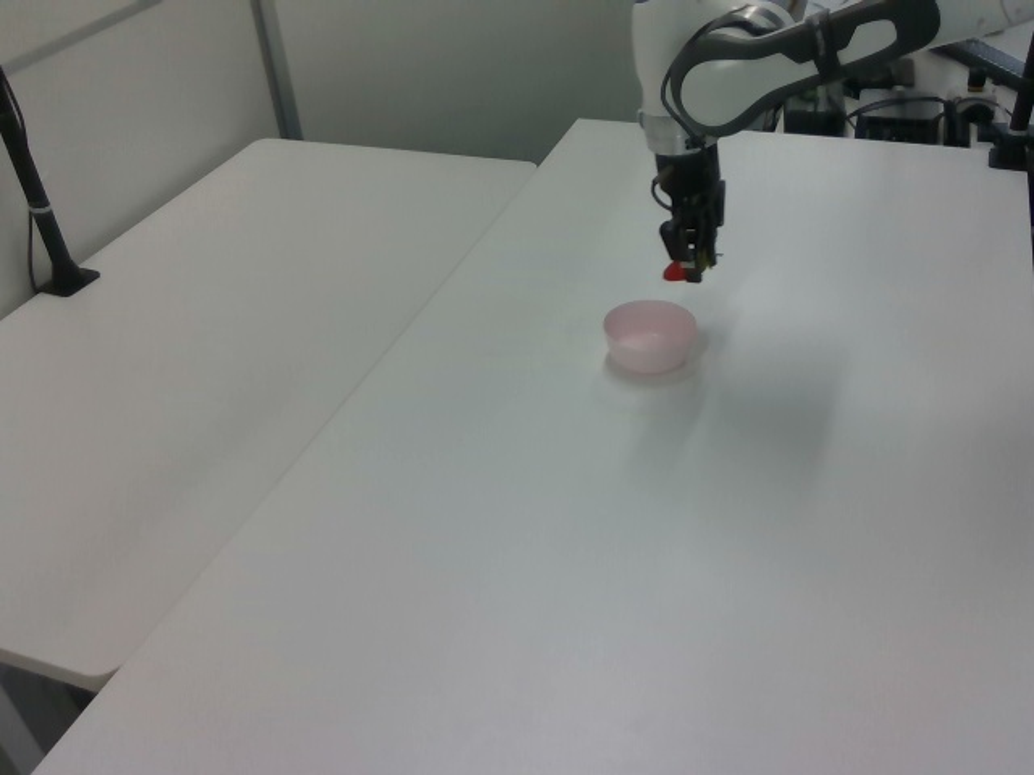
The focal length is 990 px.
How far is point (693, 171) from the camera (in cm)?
114.6
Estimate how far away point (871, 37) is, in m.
0.90
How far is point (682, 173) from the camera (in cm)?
114.9
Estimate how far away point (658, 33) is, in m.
1.05
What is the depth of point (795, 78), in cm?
94.4
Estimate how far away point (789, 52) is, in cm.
93.3
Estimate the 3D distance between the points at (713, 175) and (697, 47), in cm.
21.1
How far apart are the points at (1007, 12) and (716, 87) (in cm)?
26.1
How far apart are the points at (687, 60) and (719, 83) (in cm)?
4.4
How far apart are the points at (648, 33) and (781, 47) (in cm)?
17.7
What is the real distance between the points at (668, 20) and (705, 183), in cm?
19.6
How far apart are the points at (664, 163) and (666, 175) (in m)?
0.01
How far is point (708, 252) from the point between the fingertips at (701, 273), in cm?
2.8
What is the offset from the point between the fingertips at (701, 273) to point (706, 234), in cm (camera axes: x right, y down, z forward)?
0.4, -4.8, -1.3
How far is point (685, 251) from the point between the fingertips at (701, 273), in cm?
8.5
